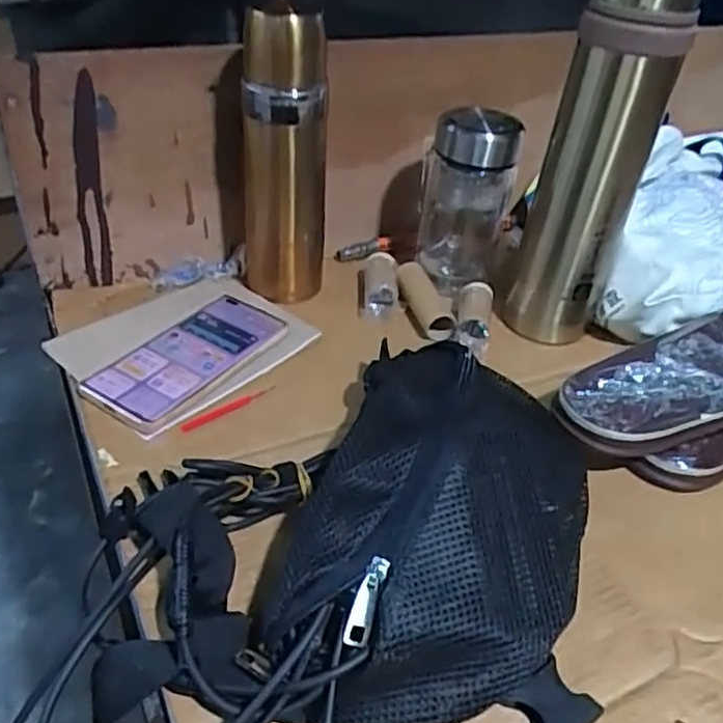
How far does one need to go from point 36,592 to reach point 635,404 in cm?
116.6

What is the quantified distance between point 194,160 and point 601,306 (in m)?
0.384

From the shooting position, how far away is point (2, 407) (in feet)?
5.334

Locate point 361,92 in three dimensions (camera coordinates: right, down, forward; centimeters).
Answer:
(0.0, -23.6, 61.4)

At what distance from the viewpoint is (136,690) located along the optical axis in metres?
0.340

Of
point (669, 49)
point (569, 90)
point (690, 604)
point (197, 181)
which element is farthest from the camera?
point (197, 181)

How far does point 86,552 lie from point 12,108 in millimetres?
1031

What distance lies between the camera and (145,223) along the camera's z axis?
619mm

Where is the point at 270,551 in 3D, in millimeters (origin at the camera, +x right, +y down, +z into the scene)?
(-56, 117, 422)

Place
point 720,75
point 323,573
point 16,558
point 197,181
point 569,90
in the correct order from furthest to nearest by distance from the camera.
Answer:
point 16,558, point 720,75, point 197,181, point 569,90, point 323,573

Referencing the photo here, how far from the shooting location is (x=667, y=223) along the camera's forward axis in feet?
2.069

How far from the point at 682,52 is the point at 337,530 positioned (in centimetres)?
40.8

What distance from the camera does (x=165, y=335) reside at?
1.820 ft

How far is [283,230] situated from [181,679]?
1.230 ft

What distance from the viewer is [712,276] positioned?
1.964 feet

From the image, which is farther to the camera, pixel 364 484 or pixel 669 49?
pixel 669 49

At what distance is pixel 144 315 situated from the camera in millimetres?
600

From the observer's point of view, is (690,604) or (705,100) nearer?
(690,604)

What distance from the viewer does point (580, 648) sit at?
0.386 m

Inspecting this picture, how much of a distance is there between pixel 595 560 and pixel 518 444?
0.311 feet

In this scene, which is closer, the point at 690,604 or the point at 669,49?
the point at 690,604

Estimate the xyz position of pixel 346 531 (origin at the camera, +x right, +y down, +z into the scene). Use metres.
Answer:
(-0.008, 0.089, 0.358)

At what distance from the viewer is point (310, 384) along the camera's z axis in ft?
1.806
